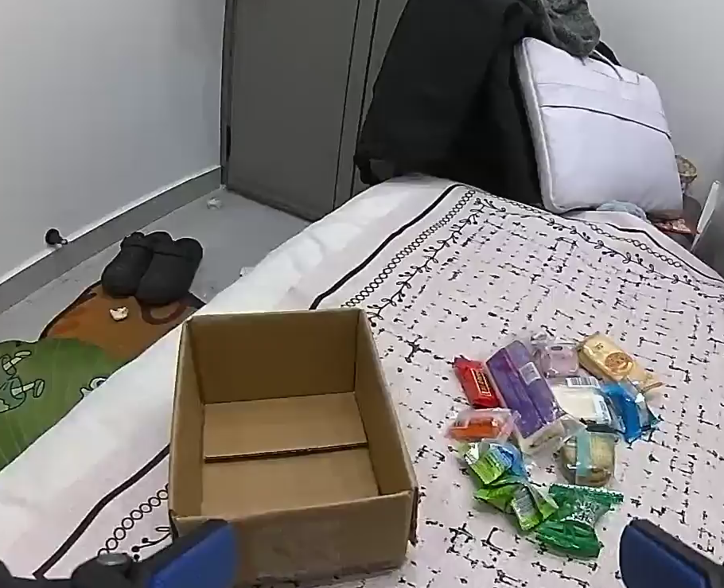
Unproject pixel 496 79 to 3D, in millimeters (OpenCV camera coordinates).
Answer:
(189, -325, 828)

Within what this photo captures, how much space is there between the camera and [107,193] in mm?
1515

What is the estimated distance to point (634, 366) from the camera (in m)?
0.556

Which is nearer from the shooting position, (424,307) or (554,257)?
(424,307)

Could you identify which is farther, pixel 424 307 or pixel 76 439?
pixel 424 307

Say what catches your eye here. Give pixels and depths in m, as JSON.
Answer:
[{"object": "red bar", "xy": [475, 381], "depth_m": 0.545}, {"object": "purple pack", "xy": [520, 390], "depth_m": 0.509}, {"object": "white laptop bag", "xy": [595, 130], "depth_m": 0.868}, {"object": "patterned bedspread", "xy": [675, 330], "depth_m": 0.651}]

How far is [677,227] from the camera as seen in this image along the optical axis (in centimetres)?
98.8

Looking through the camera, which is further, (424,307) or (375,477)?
(424,307)

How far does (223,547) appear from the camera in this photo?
0.118 meters

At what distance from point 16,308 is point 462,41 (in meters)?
1.199

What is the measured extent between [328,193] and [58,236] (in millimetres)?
765

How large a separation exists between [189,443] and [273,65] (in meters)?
1.427

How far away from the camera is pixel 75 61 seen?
1260 millimetres

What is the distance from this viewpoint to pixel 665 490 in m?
0.448

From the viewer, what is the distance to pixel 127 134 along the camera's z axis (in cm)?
150.3

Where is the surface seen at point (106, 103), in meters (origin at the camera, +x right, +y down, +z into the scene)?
(-0.669, -0.512, 1.391)

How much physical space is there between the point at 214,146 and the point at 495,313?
1.417m

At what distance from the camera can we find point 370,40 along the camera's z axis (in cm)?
142.0
